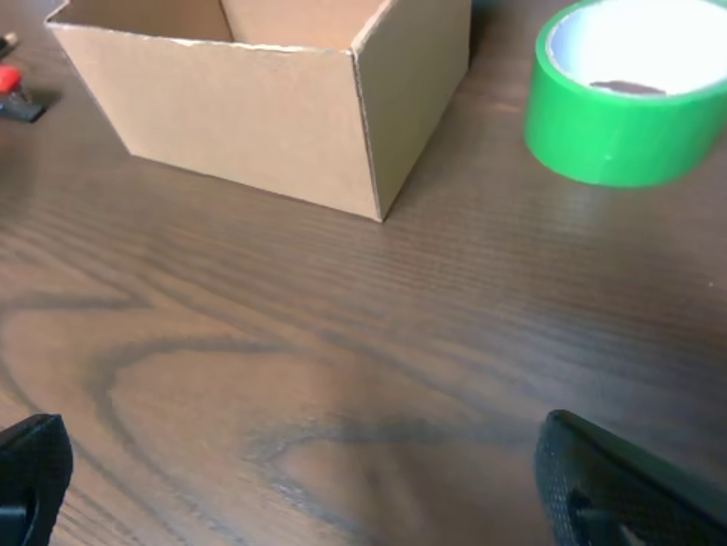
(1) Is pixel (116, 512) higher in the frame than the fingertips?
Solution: no
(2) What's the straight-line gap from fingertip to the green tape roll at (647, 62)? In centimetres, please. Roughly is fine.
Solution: 29 cm
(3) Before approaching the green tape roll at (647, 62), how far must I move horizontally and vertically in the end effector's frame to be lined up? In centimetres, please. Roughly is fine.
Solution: right by 18 cm / up by 6 cm
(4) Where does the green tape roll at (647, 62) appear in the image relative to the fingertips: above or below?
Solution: above
